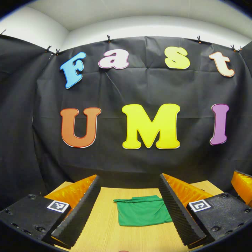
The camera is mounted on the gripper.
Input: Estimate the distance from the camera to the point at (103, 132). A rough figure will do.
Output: The camera is 65 centimetres from the point at (103, 132).
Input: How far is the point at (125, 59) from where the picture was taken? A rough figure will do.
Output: Roughly 66 centimetres.
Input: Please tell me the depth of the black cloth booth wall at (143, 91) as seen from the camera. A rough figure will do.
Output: 63 centimetres, roughly.
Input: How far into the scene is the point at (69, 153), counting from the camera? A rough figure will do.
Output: I'd estimate 66 centimetres.
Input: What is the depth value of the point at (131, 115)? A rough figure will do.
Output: It's 63 centimetres away.
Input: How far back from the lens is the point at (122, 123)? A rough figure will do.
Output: It's 64 centimetres away.
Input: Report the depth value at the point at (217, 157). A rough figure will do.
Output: Looks like 55 centimetres.
